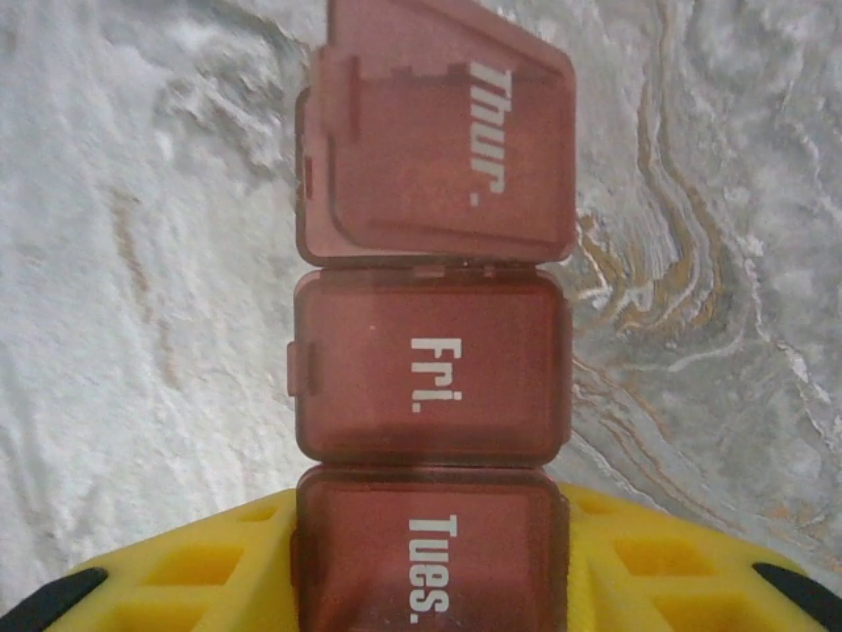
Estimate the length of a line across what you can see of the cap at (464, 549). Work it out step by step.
Physical size: about 3.9 cm
Edge pixels: (295, 549), (567, 549)
Apparent size = 567 - 295 = 272 px
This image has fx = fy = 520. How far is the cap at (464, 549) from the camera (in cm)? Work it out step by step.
Depth = focal length * physical size / apparent size = 520 * 3.9 / 272 = 7.5 cm
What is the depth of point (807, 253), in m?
0.14
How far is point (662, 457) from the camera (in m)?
0.14
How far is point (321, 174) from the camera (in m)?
0.07
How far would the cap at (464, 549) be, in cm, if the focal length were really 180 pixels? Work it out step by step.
Depth = focal length * physical size / apparent size = 180 * 3.9 / 272 = 2.6 cm
